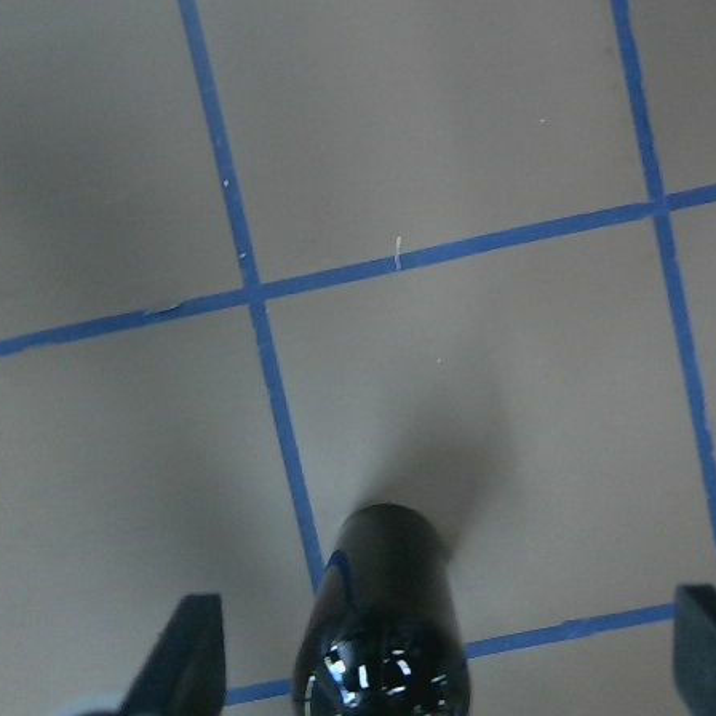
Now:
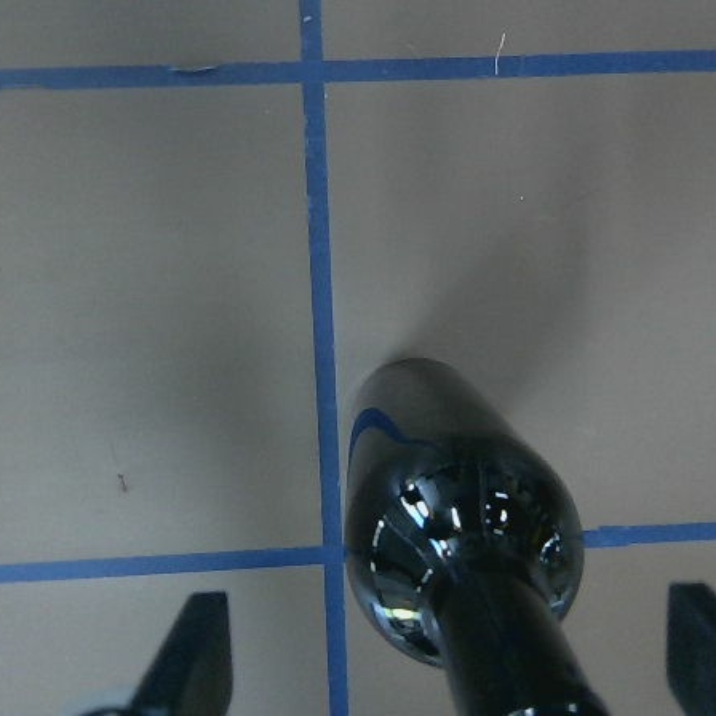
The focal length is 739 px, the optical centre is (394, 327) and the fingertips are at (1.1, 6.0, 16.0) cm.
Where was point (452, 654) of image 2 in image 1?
out of view
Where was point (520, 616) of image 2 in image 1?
out of view
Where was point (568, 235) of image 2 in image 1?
[485, 384]
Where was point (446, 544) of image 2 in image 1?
[354, 696]
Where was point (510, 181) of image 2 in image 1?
[428, 349]
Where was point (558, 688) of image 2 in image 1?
out of view
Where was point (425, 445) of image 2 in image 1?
[352, 609]
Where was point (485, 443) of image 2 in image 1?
[387, 609]
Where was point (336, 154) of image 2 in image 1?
[283, 353]
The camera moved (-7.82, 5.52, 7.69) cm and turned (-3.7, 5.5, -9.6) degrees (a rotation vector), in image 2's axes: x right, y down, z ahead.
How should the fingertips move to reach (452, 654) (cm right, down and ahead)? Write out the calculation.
Same point in image 1: out of view, so can't triangulate
Estimated depth ≈ 18.3 cm
Right of the camera = (x - centre x) * depth / focal length = (452 - 394) * 18.3 / 739 = 1.4 cm
Down from the camera = (y - centre y) * depth / focal length = (654 - 327) * 18.3 / 739 = 8.1 cm
Offset = (right, down, depth) - fingertips = (1.4, 8.1, 18.3) - (1.1, 6.0, 16.0) = (0.3, 2.1, 2.3) cm
Is that point where the fingertips would close? no
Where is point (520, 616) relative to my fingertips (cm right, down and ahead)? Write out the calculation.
Same point in image 1: out of view, so can't triangulate
Estimated depth ≈ 18.4 cm
Right of the camera = (x - centre x) * depth / focal length = (520 - 394) * 18.4 / 739 = 3.1 cm
Down from the camera = (y - centre y) * depth / focal length = (616 - 327) * 18.4 / 739 = 7.2 cm
Offset = (right, down, depth) - fingertips = (3.1, 7.2, 18.4) - (1.1, 6.0, 16.0) = (2.0, 1.2, 2.4) cm
Is that point where the fingertips would close? no
